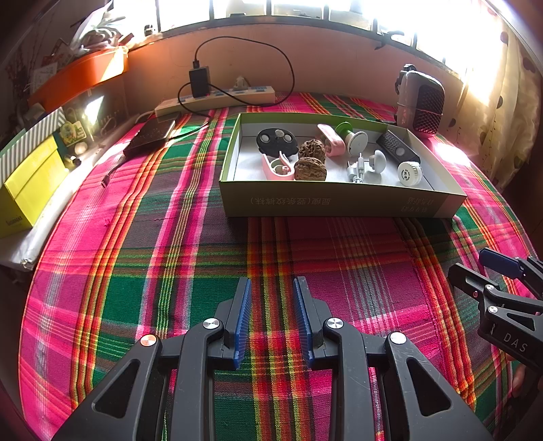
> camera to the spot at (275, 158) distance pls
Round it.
About 8 inches from the camera.
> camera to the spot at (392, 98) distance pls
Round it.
About 18 inches from the camera.
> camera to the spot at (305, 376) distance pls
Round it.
About 4 inches from the camera.
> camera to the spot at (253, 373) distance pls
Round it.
About 4 inches from the camera.
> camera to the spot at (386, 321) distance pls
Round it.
About 4 inches from the camera.
